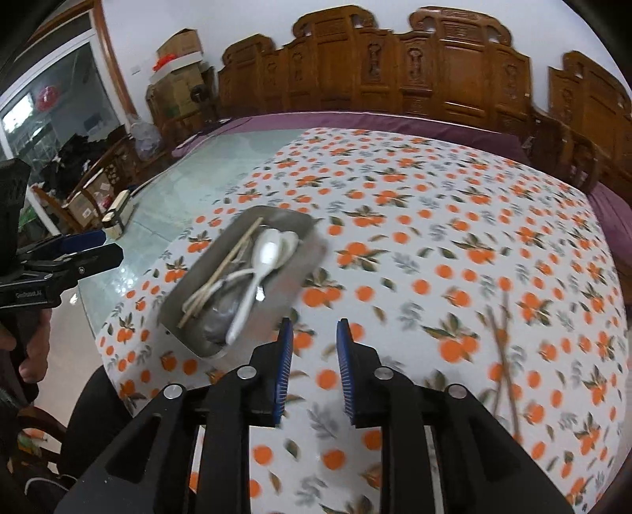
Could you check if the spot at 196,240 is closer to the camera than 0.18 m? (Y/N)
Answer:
N.
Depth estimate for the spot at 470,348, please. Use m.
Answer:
Around 0.203 m.
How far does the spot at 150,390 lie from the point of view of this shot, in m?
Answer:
Around 0.231 m.
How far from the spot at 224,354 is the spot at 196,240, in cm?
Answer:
Around 27.5 cm.
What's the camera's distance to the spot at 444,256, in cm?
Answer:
Around 28.3 cm.
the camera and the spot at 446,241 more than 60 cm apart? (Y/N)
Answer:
N.
